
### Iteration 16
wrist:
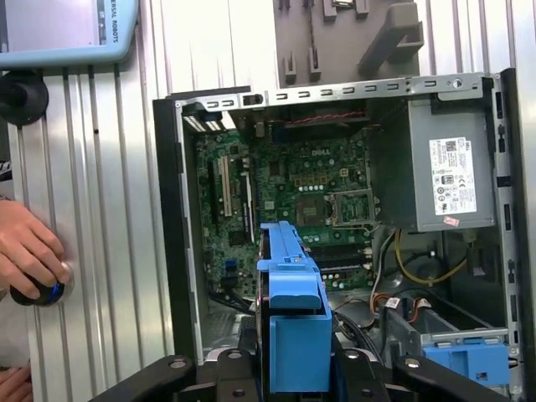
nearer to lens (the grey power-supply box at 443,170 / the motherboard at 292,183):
the grey power-supply box
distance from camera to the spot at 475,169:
33.9 centimetres
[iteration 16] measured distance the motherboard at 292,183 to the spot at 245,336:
36.4 centimetres

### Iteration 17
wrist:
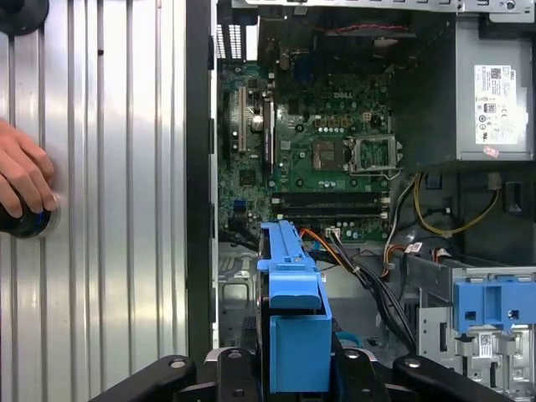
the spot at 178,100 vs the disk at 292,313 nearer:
the disk at 292,313
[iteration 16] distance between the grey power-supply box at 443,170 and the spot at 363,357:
28.7 centimetres
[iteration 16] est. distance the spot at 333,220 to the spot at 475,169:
19.3 centimetres
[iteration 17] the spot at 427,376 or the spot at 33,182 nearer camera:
the spot at 427,376
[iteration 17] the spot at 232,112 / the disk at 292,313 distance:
37.7 centimetres
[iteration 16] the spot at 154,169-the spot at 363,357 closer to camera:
the spot at 363,357
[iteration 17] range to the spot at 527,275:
32.1 centimetres
